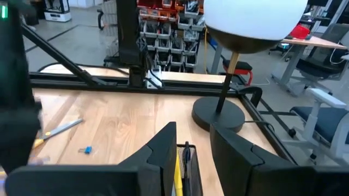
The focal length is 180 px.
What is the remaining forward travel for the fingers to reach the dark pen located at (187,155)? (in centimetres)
13.1
